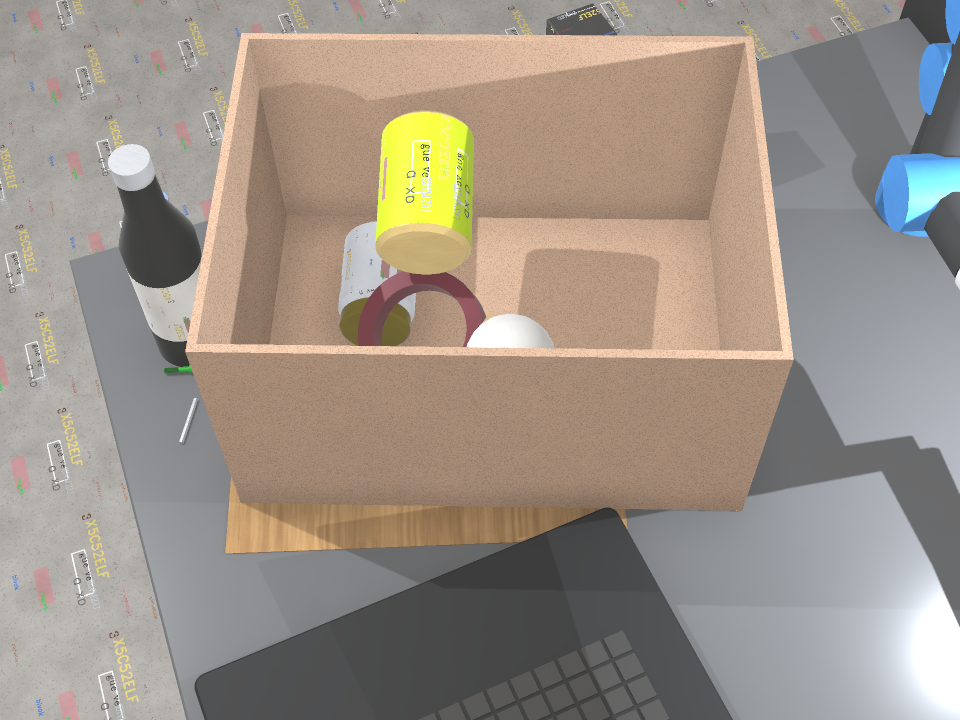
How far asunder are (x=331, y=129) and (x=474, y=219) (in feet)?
0.544

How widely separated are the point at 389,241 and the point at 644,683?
0.378m

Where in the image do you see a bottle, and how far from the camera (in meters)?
[157, 251], 1.000 meters

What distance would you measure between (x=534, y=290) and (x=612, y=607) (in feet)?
1.004

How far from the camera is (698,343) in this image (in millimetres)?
1126

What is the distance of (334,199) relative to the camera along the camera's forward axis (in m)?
1.189

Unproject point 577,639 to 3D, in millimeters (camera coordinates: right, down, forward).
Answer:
(72, 207, 973)

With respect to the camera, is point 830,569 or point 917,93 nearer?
point 830,569

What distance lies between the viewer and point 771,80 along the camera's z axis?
4.264ft

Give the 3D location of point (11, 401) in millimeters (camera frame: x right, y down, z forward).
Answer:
(-724, 64, 2027)

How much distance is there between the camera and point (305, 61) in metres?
1.046

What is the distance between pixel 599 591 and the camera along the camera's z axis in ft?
3.261

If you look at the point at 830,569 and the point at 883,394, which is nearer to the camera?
the point at 830,569

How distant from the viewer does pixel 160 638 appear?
181.4cm

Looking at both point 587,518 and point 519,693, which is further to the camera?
point 587,518

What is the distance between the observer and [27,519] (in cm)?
191.7

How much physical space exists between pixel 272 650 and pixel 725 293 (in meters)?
0.467

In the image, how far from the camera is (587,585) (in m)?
0.997
